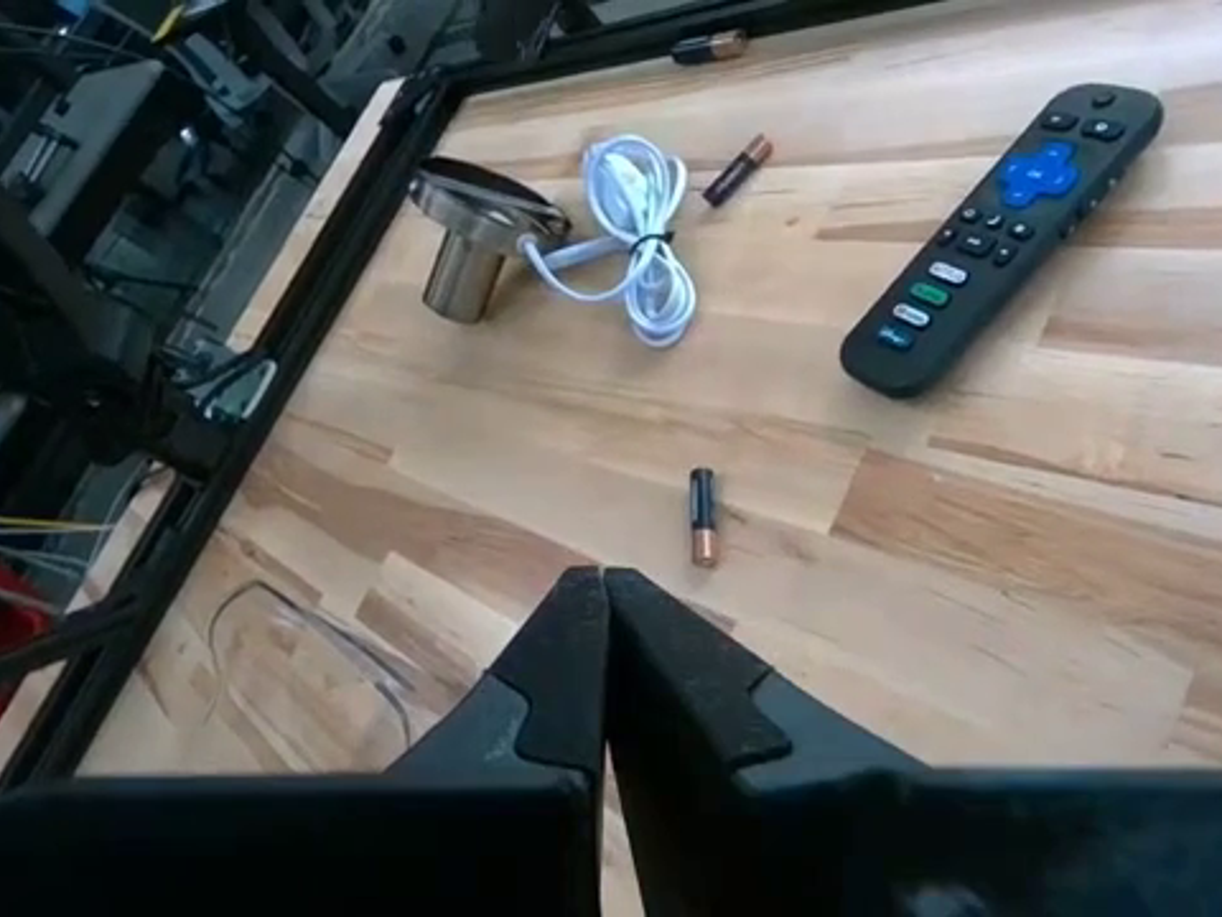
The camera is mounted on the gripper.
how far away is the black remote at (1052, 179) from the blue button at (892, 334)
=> Best guess: 0.078 m.
